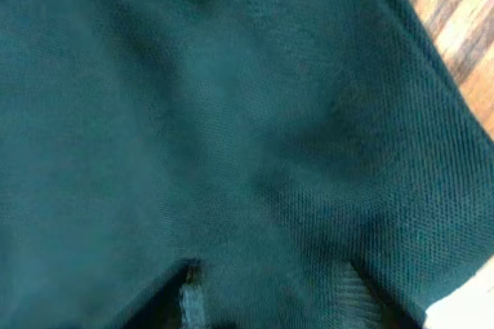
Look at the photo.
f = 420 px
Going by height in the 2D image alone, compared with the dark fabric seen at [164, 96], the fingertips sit lower.
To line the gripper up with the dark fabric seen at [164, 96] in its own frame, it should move 1.1 in to the left and 1.4 in up.
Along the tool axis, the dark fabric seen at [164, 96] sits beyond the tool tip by 1.0 in.
